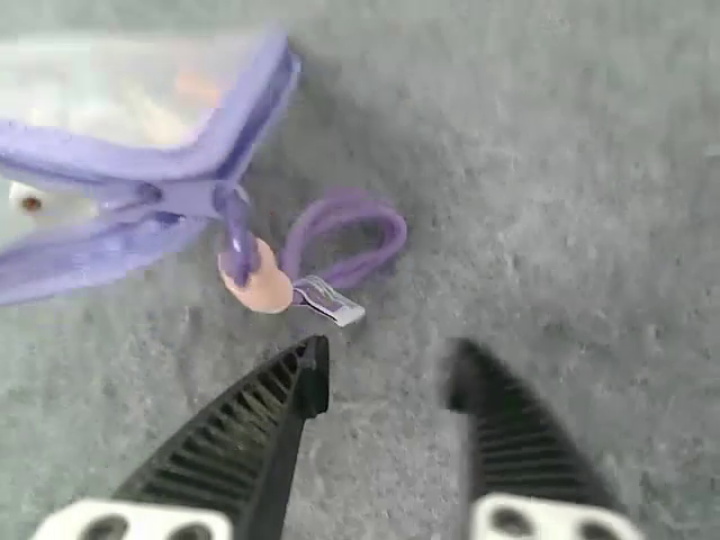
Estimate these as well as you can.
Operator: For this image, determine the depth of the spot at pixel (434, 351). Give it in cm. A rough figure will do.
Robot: 22
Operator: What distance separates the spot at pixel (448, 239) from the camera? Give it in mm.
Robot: 236
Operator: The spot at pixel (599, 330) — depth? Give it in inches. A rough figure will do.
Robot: 9
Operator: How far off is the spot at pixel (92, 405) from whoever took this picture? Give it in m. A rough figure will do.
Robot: 0.24
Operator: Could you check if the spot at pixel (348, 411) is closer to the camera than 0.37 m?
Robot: yes
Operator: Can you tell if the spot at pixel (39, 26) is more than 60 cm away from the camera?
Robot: no
